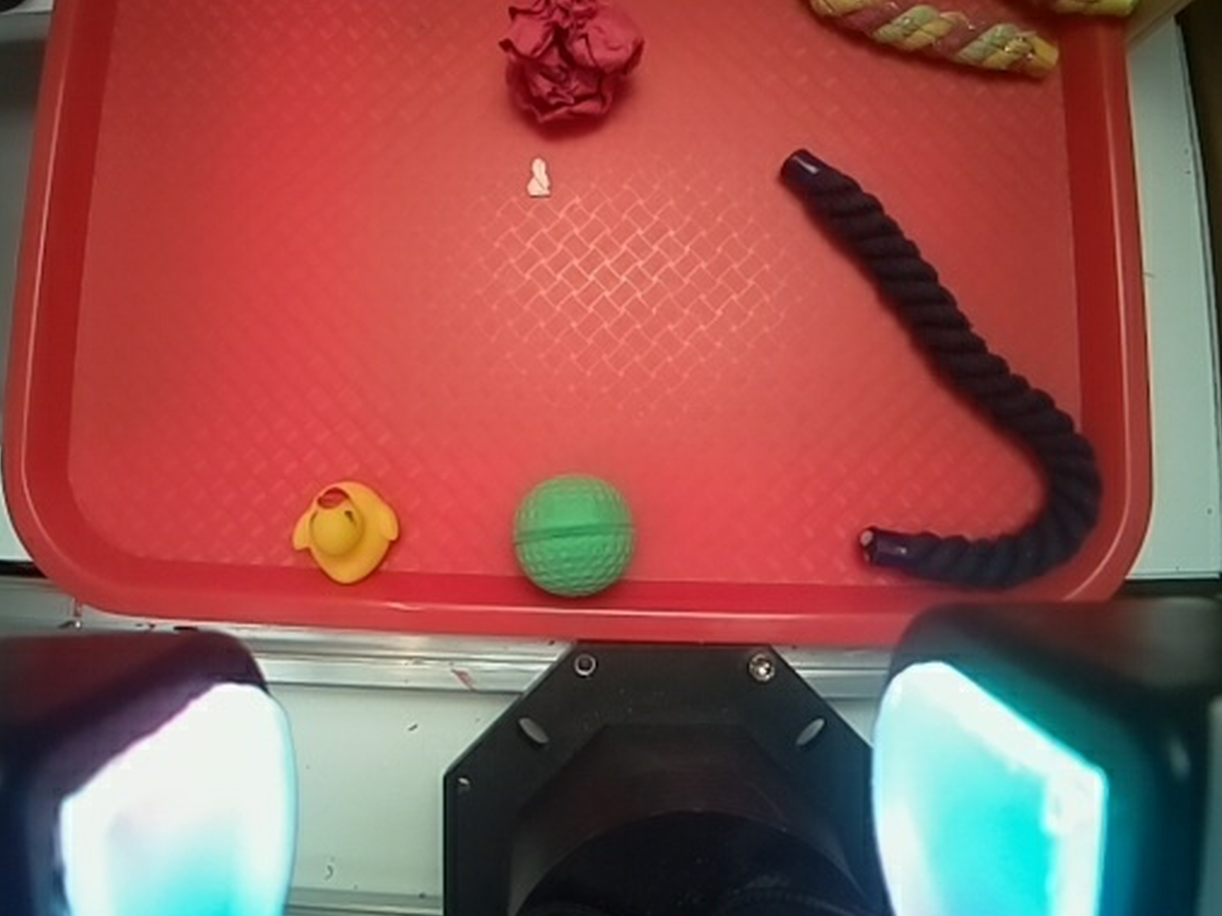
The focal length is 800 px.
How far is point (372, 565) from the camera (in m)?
0.278
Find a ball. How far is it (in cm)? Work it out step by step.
Position in the image: (572, 536)
Edges: (514, 537), (632, 537)
Apparent size = 632 - 514 = 118 px
Actual size ~ 3.9 cm
Distance = focal length * actual size / apparent size = 800 * 3.9 / 118 = 26.4 cm
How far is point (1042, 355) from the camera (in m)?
0.291
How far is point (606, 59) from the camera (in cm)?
28.7
